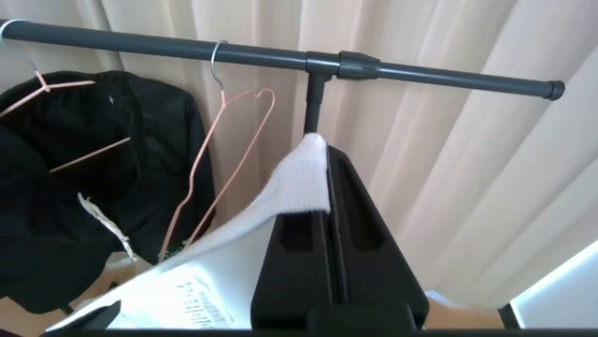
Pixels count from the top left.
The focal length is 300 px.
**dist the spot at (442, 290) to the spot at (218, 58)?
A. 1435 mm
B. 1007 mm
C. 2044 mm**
A.

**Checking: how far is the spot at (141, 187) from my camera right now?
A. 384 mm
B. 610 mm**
B.

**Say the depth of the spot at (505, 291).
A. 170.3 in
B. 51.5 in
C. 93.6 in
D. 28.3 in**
B.

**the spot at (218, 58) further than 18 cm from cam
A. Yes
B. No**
A.

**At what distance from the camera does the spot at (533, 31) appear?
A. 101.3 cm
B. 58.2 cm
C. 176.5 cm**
B.

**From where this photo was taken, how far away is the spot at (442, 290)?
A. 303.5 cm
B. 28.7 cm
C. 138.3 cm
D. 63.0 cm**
C.

